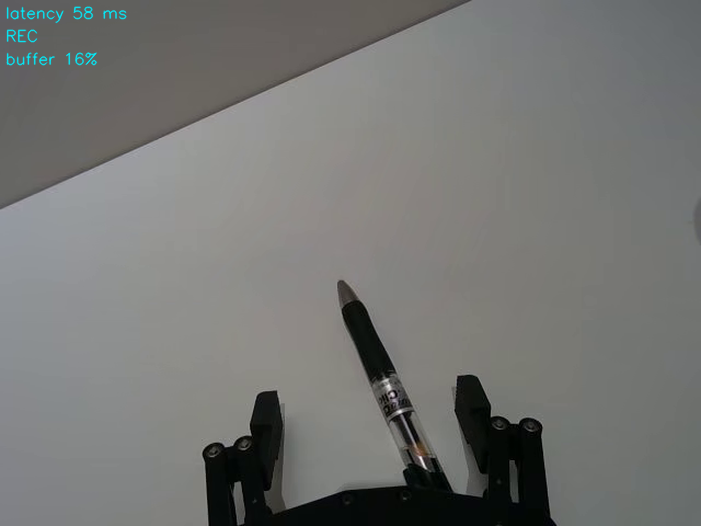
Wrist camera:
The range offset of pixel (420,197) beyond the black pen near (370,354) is 0.05 metres.
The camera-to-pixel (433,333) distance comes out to 0.21 metres.
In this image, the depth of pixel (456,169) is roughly 0.26 metres.
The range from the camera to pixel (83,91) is 0.26 metres.
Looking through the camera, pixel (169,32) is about 0.26 metres away.
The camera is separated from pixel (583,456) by 0.18 metres.
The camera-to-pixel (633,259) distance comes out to 0.22 metres.
